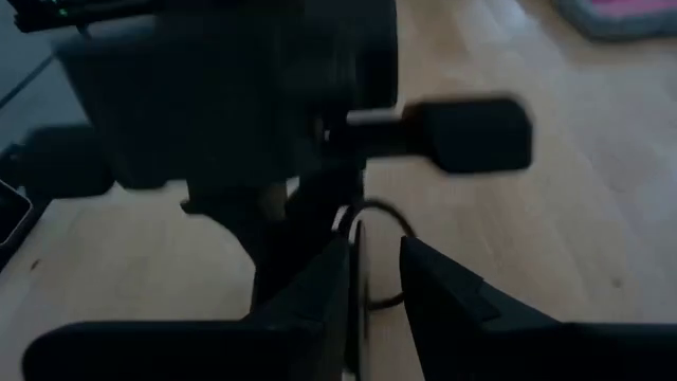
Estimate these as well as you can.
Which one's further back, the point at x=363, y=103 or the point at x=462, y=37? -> point at x=462, y=37
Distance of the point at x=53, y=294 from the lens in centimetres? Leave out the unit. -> 22.6
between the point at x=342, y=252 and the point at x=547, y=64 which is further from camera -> point at x=547, y=64
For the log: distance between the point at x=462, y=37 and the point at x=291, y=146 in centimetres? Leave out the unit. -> 35.8
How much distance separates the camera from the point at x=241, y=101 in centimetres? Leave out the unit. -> 7.4
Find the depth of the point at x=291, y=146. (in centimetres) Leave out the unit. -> 8.3
